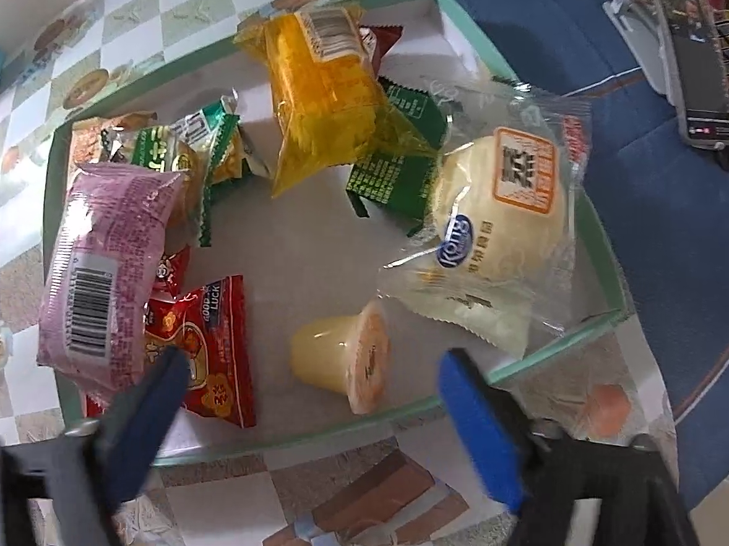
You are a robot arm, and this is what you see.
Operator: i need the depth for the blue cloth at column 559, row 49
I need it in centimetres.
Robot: Approximately 20.6 cm.
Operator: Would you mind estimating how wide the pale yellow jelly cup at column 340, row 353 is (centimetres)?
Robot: Approximately 4.1 cm.
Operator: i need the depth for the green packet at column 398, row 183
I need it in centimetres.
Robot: Approximately 16.9 cm.
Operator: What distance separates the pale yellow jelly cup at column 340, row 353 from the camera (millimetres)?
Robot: Approximately 148 mm.
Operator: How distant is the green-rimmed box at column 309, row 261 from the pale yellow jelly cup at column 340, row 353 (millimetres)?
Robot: Approximately 59 mm.
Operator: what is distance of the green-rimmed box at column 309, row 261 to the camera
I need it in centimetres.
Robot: Approximately 19.4 cm.
